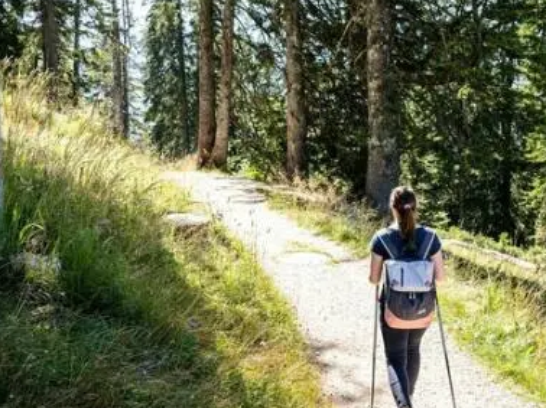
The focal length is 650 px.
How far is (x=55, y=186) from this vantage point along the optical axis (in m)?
6.39

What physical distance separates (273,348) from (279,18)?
1285cm

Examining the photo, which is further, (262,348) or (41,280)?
(262,348)

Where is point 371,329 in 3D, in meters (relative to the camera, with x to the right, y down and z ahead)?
(1.23, 1.52, 8.00)

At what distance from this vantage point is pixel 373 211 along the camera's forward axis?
43.5 ft

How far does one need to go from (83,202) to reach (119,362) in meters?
2.69

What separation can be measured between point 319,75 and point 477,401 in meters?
12.1

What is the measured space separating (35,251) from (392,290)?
8.96ft

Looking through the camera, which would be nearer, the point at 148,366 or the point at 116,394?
the point at 116,394

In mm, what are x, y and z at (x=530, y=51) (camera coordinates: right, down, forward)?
(5500, -3269, 12988)

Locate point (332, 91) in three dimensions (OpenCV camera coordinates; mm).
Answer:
(1606, -3008, 17096)

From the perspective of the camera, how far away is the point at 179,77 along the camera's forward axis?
38258 millimetres

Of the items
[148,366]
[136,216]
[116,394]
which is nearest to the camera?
[116,394]

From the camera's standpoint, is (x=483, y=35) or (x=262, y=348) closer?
(x=262, y=348)

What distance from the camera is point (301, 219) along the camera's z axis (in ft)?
42.5

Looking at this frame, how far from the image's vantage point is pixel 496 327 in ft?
24.8

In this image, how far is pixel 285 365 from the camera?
235 inches

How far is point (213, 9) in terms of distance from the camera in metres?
19.8

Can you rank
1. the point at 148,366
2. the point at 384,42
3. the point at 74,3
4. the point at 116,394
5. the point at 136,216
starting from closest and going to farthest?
the point at 116,394 < the point at 148,366 < the point at 136,216 < the point at 384,42 < the point at 74,3

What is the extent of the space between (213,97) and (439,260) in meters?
16.0

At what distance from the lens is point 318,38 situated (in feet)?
54.3

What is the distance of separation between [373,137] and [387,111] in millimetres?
650

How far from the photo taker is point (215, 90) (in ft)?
71.9
